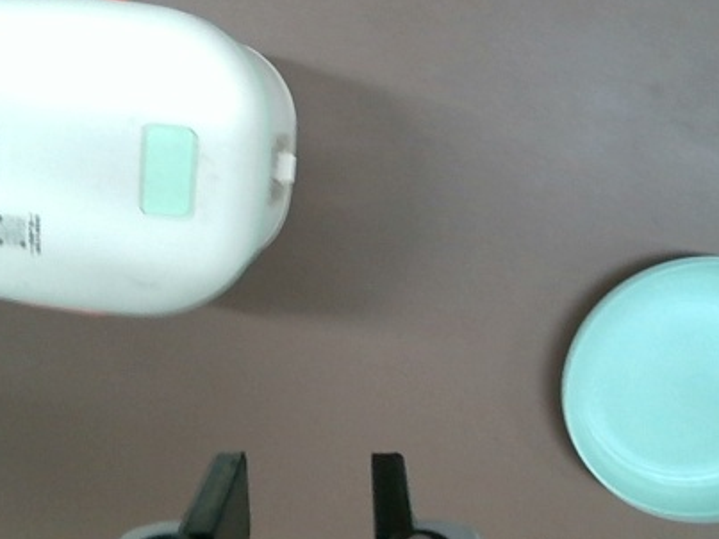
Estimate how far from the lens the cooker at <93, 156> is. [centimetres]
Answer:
33.3 centimetres
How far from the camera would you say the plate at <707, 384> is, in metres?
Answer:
0.513 metres
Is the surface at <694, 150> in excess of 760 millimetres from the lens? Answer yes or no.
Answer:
no
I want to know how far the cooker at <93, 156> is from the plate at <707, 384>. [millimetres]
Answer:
451 millimetres
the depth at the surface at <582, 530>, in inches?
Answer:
21.8 inches
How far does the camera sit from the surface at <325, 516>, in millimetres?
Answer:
566 millimetres
